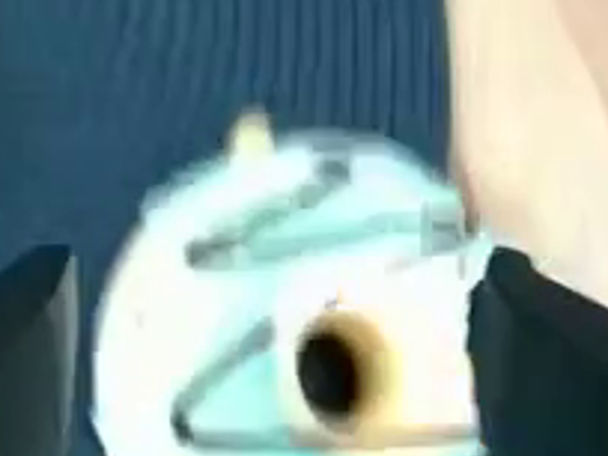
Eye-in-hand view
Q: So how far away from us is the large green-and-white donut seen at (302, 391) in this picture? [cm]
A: About 17.4 cm.
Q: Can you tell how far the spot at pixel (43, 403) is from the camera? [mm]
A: About 88 mm.
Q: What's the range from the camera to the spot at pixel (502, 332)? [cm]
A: About 9.9 cm.
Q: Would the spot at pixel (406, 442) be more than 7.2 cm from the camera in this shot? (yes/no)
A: Yes.
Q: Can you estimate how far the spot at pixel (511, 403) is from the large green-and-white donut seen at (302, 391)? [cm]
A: About 7.9 cm.
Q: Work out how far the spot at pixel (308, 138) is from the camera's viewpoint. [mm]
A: About 223 mm.
